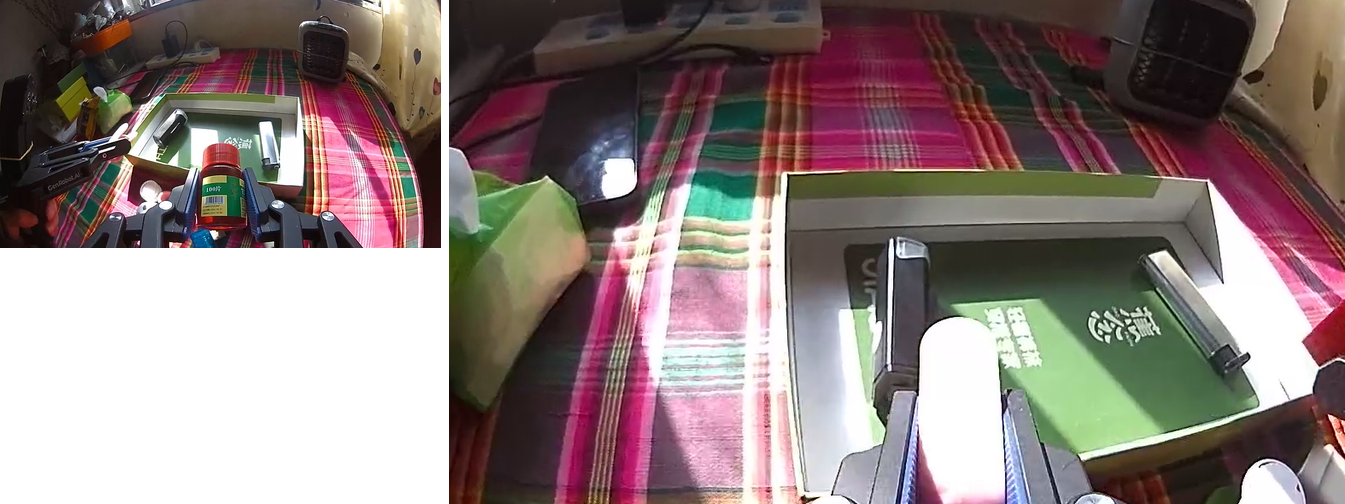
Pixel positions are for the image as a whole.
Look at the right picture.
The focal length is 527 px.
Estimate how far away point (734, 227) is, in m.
0.241
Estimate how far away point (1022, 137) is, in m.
0.351
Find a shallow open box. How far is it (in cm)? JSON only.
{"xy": [1000, 195], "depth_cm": 26.1}
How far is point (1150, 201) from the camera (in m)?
0.290
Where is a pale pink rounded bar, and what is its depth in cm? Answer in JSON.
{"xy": [958, 417], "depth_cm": 11.2}
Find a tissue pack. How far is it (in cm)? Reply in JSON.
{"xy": [502, 288], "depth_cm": 14.9}
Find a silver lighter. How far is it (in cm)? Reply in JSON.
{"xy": [1194, 308], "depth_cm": 24.6}
